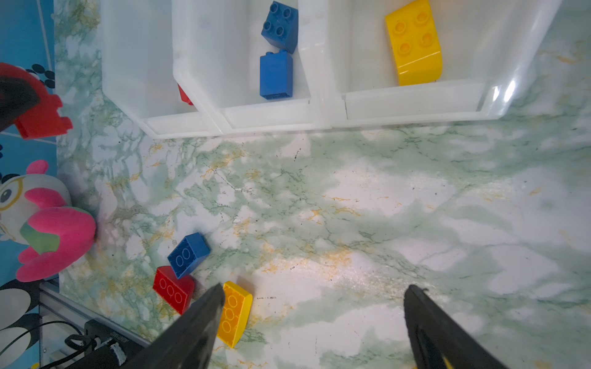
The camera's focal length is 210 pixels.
Forward distance along the gripper's axis, fingertips to the yellow brick at (409, 23)?
[A] 8 inches
[B] 5 inches
[B]
Forward distance along the gripper's axis, fingertips to the translucent white plastic bin at (140, 87)?
[A] 1 inch
[B] 4 inches
[C] 8 inches
[D] 2 inches
[C]
Up or down, going by the wrist camera, to point the end effector at the yellow brick at (409, 23)?
[A] down
[B] up
[B]
Lining up with the translucent white plastic bin at (140, 87) — what's the left/right and up/down move for the gripper?
[A] right: 8 inches, then down: 3 inches
[B] left: 8 inches, then down: 3 inches
[C] right: 8 inches, then up: 3 inches
[D] left: 8 inches, then up: 3 inches
[D]
How far laterally do the gripper fingers have to travel to be aligned with the yellow brick at (409, 23)?
[A] left: 3 inches
[B] right: 3 inches
[B]
